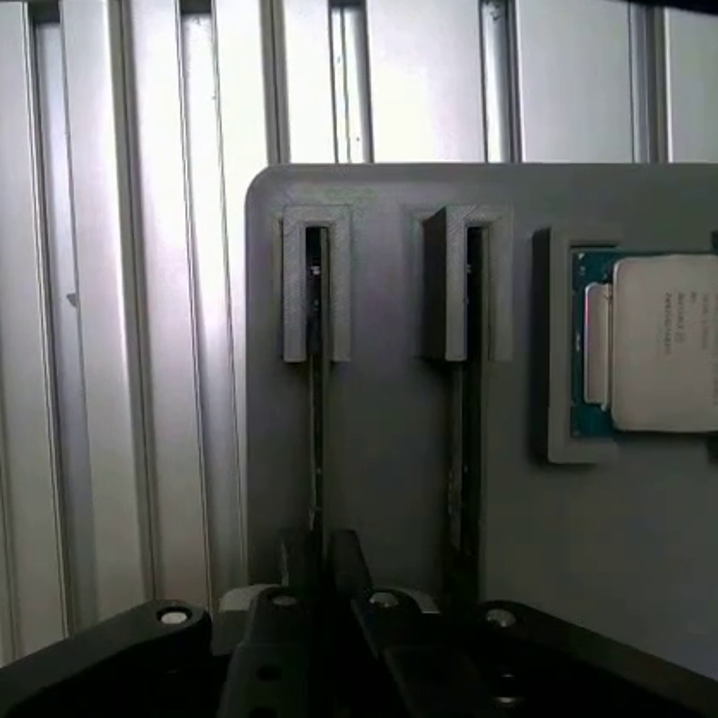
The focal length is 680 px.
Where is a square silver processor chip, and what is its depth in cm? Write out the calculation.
Location: (689, 313)
Endpoints: (690, 255), (690, 432)
Size in pixels = 432 − 255 = 177 px
Actual size ≈ 4.2 cm
Depth = focal length × actual size / size in pixels = 680 × 4.2 / 177 = 16.1 cm
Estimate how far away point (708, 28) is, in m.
0.178
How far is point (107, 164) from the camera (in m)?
0.181
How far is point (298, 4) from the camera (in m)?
0.179
